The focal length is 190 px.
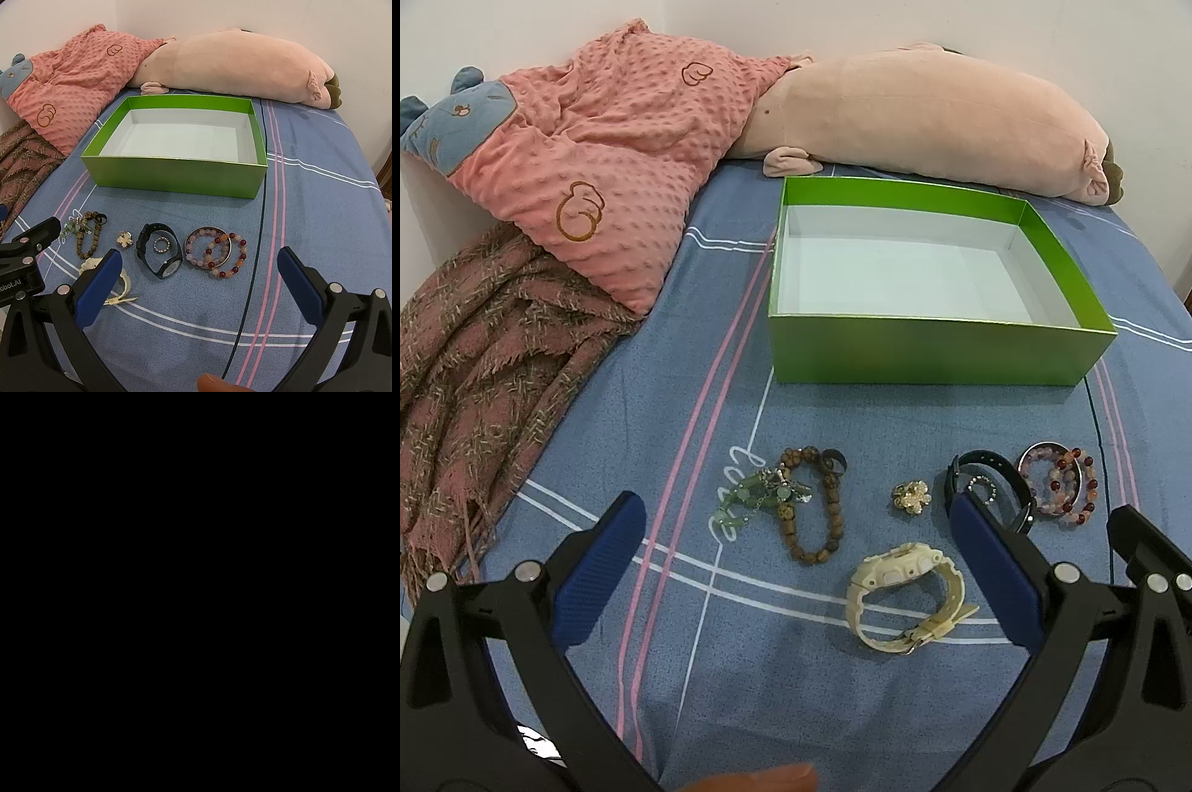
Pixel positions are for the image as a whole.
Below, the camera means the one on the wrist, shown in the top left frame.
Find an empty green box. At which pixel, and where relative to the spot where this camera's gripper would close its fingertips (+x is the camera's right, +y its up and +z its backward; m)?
[173,175], offset (-0.035, 0.066, -0.128)

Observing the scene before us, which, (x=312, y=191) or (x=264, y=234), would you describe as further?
(x=312, y=191)

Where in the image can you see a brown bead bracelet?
(89,238)

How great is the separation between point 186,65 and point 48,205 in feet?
1.649

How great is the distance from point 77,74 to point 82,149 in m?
0.252

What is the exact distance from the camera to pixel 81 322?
0.055m

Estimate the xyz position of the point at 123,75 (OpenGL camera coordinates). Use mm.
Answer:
(-229, 374, -459)

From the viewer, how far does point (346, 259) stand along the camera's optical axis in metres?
0.211

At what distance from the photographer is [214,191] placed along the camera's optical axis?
0.905 feet

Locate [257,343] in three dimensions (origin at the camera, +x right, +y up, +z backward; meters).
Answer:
(0.071, -0.175, -0.159)

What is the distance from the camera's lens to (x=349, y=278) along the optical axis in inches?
7.54

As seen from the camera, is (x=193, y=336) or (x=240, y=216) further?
(x=240, y=216)

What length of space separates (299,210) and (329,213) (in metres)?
0.065

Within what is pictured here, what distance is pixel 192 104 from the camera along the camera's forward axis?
36.3 centimetres

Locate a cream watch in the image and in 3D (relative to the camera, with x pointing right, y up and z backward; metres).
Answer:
(122, 282), at (-0.094, -0.110, -0.206)

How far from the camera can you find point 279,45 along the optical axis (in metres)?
0.370

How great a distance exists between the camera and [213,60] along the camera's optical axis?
0.421 meters

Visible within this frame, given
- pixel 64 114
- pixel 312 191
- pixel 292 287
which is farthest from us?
pixel 64 114

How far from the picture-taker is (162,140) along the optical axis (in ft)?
1.206

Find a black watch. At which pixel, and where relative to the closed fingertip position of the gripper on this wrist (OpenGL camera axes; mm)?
[160,253], offset (-51, -39, -104)

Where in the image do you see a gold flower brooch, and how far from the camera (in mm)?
(125, 240), 230 mm

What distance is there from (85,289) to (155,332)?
157 millimetres
